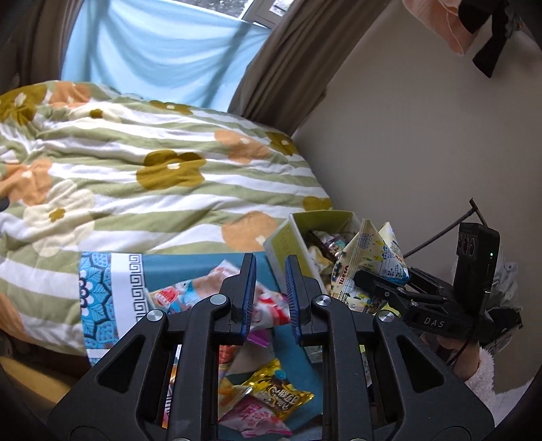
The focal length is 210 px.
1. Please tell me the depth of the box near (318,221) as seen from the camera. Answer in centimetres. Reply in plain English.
From the viewpoint of this photo, the box near (318,221) is 47.9 cm away.
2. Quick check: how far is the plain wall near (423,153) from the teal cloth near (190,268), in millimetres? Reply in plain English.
The distance separating the plain wall near (423,153) and the teal cloth near (190,268) is roughly 1057 mm.
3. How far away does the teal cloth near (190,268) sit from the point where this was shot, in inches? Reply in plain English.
In camera coordinates, the teal cloth near (190,268) has a depth of 14.1 in.
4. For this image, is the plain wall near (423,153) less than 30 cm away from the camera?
No.
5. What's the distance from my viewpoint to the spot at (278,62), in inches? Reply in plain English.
The estimated depth of the spot at (278,62) from the camera is 40.5 in.
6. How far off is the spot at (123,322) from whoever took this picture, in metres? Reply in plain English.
In this image, the depth of the spot at (123,322) is roughly 0.229 m.
